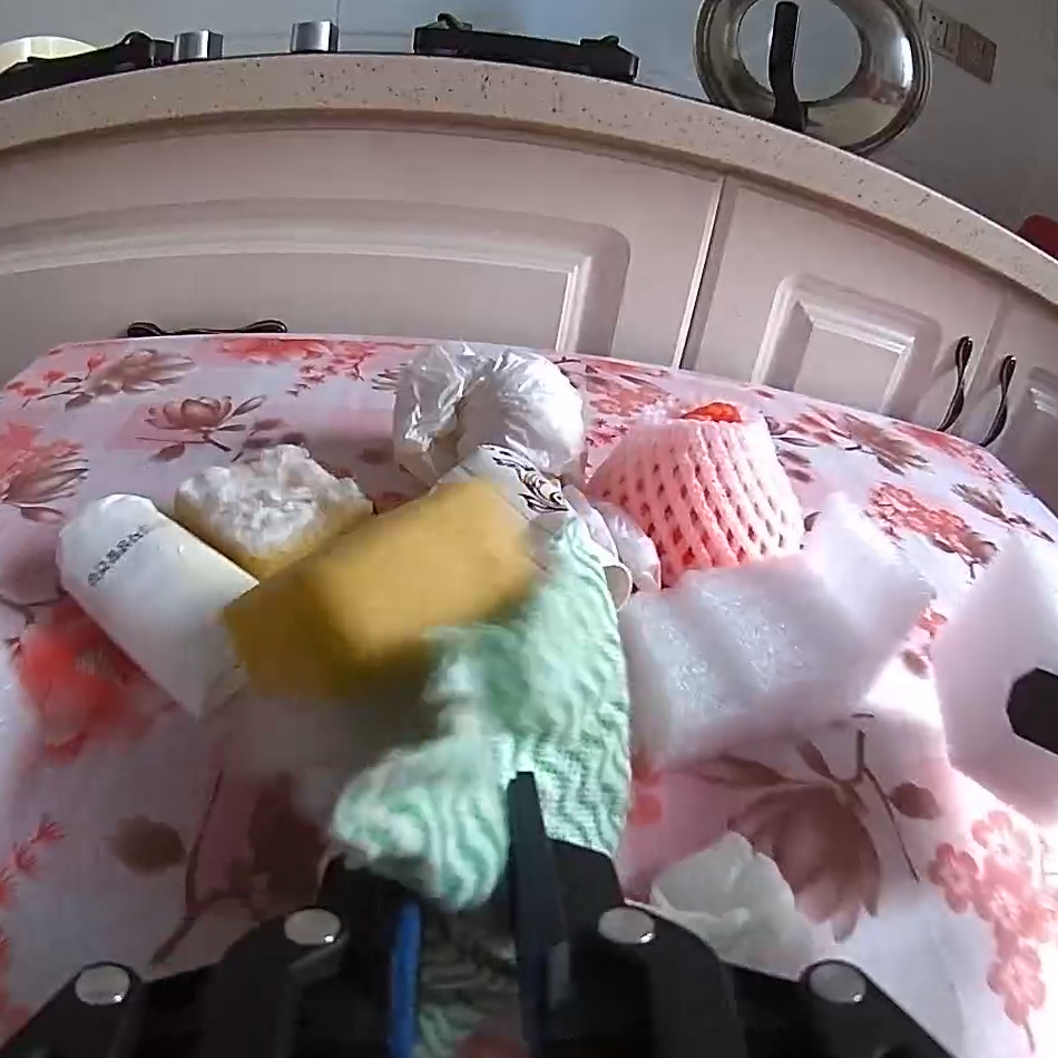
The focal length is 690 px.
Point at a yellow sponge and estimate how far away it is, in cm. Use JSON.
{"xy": [346, 616], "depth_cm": 11.8}
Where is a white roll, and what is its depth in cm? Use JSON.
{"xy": [141, 576], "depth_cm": 19.5}
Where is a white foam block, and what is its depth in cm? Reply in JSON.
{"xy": [773, 646], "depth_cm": 18.7}
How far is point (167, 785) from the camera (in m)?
0.171
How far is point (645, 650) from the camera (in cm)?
19.1
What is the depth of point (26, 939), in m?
0.130
